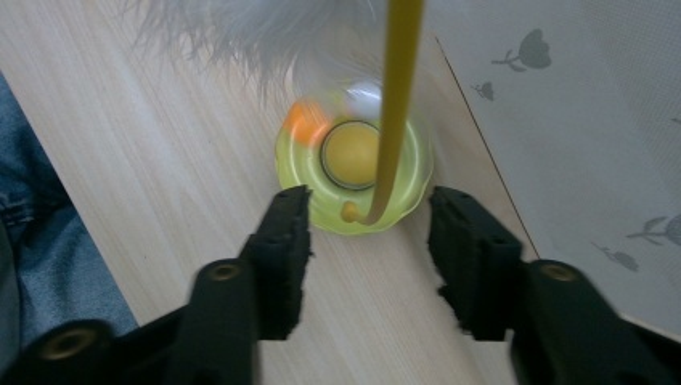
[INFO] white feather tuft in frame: Yes.
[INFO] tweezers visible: No.
